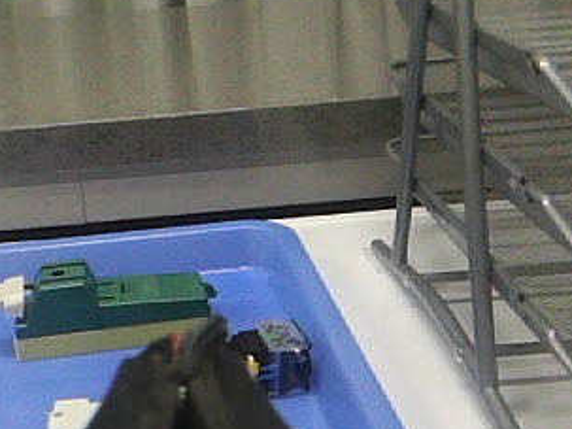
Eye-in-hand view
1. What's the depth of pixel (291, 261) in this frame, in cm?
approx. 60.7 cm
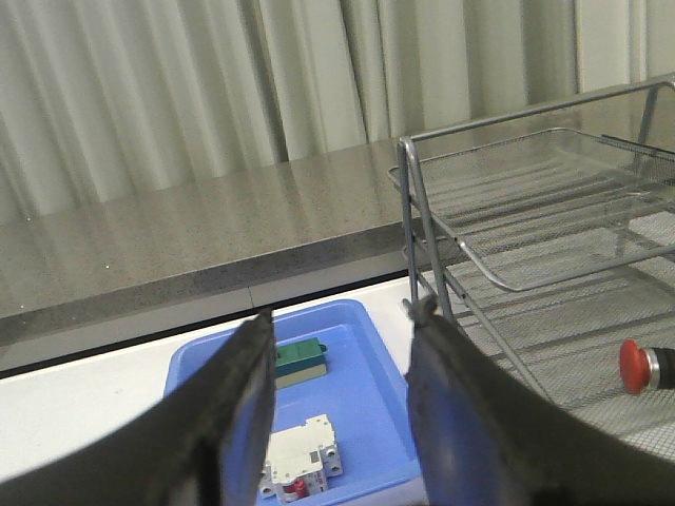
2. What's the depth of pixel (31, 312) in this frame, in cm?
approx. 73.6 cm
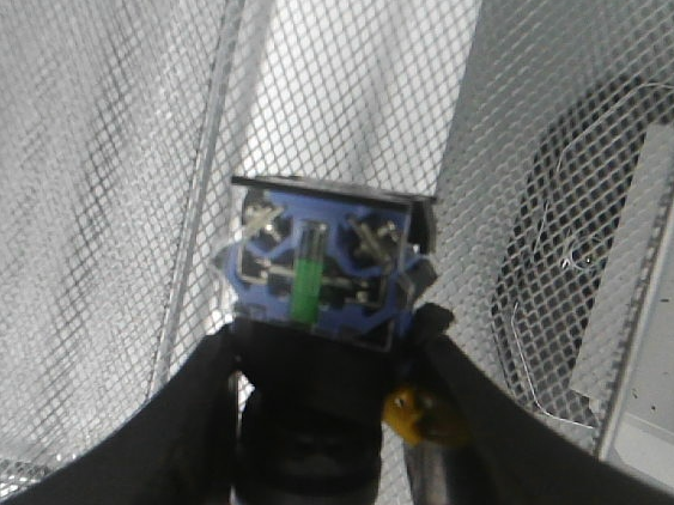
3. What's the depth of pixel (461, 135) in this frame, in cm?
approx. 25.6 cm
